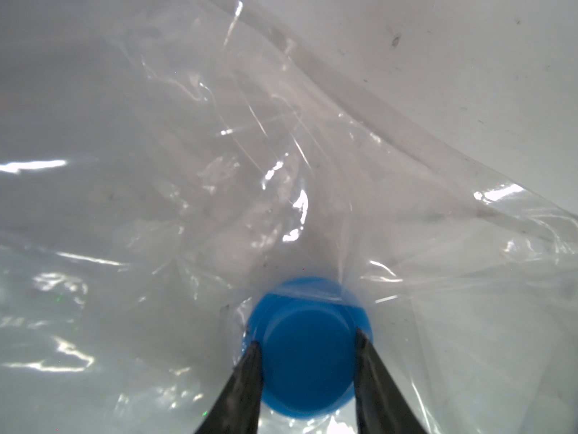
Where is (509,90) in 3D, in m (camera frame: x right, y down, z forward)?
(0.114, -0.061, 0.115)

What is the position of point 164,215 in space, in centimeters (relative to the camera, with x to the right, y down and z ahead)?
(-5.0, -0.1, 10.4)

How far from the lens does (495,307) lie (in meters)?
0.111

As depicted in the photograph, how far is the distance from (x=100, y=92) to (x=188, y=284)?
0.267 feet

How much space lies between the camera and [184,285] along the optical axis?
4.10 inches

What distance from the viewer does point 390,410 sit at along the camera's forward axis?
0.062 metres

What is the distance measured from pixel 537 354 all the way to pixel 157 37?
223 mm

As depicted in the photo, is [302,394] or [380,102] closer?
[302,394]

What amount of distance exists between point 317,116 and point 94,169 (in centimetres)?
9.4

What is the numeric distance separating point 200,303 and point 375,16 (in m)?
0.146

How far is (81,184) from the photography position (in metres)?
0.103

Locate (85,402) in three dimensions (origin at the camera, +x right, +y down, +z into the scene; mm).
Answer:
(-77, 67, 101)

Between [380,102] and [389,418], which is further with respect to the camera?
[380,102]

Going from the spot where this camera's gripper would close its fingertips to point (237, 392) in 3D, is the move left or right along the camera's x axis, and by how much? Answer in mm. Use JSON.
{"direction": "left", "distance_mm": 22}

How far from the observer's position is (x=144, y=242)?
104mm

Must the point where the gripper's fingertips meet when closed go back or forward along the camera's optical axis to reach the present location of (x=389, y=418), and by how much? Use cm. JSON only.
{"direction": "back", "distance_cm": 3.6}

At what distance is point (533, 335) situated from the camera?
0.111m

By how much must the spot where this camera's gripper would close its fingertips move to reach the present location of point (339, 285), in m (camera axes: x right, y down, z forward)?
(0.015, -0.020, 0.011)

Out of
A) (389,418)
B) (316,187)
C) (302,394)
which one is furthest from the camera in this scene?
(316,187)

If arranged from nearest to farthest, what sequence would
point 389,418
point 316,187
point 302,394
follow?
point 389,418 < point 302,394 < point 316,187

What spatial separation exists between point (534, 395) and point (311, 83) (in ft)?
0.578

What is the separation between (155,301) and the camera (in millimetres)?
103

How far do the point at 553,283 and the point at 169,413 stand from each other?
0.186m

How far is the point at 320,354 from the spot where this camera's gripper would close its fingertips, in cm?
1.0

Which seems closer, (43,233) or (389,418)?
(389,418)

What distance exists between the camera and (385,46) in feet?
0.367

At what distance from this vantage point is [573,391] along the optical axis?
11.2 centimetres
